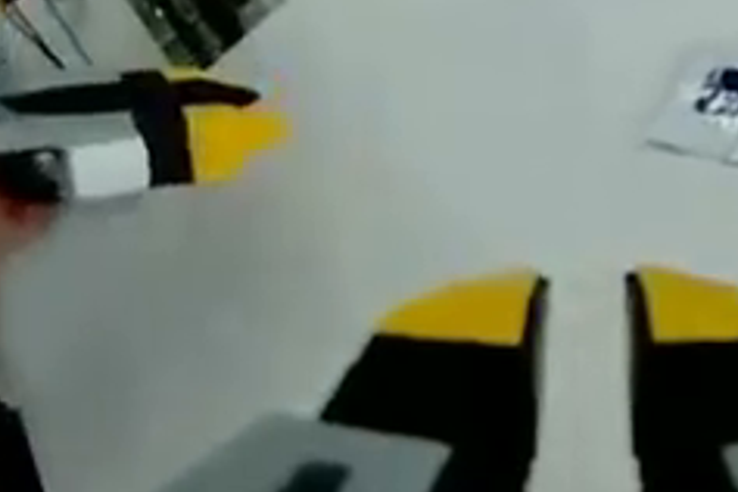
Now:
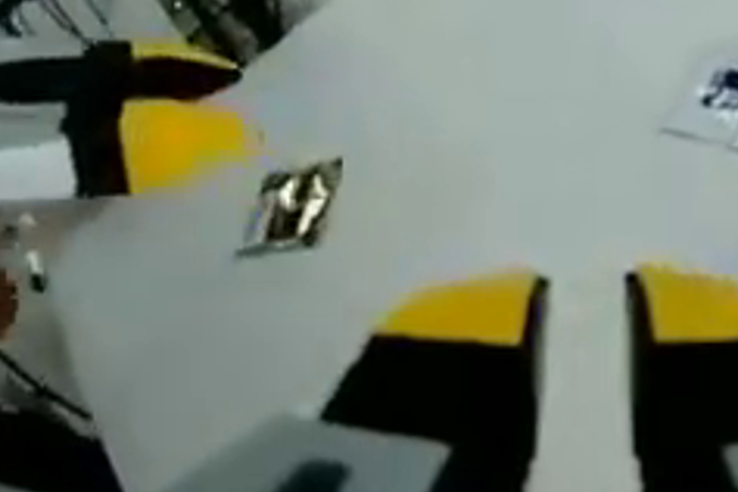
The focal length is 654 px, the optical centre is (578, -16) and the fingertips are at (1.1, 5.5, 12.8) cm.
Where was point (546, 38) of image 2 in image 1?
[516, 35]
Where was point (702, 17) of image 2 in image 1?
[690, 13]
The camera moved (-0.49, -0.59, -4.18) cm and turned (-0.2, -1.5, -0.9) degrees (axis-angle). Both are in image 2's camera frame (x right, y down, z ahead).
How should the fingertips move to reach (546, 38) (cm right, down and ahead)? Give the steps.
Same point in image 1: (516, 35)
Lens distortion: small
With the camera's turn undone = (516, 35) rotated by (0.2, 1.5, 0.9) degrees = (532, 32)
Disparity in x = 532 - 546 = -14 px
Pixels from centre = 532 - 578 = -46 px
Depth = (focal length * move right - pixels from centre * move ahead) / disparity = (654 * (-0.49) - (-46) * (-4.18)) / (-14) = (-320.46 - 192.28) / (-14) = -512.74 / (-14) = 36.6 cm
Right of the camera = (x - centre x) * depth / focal length = (546 - 578) * 36.6 / 654 = -1.8 cm
Down from the camera = (y - centre y) * depth / focal length = (38 - (-16)) * 36.6 / 654 = 3.0 cm
Offset = (right, down, depth) - fingertips = (-1.8, 3.0, 36.6) - (1.1, 5.5, 12.8) = (-2.9, -2.5, 23.8) cm
If I closed now, would that point be between the fingertips? no
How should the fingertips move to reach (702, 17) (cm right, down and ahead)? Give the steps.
Same point in image 1: (690, 13)
Lens distortion: small
With the camera's turn undone = (690, 13) rotated by (0.2, 1.5, 0.9) degrees = (707, 13)
Disparity in x = 707 - 702 = 5 px, too small to triangulate
Depth: about 33.5 cm
Right of the camera = (x - centre x) * depth / focal length = (702 - 578) * 33.5 / 654 = 6.4 cm
Down from the camera = (y - centre y) * depth / focal length = (17 - (-16)) * 33.5 / 654 = 1.7 cm
Offset = (right, down, depth) - fingertips = (6.4, 1.7, 33.5) - (1.1, 5.5, 12.8) = (5.3, -3.8, 20.7) cm
If I closed now, would that point be between the fingertips? no
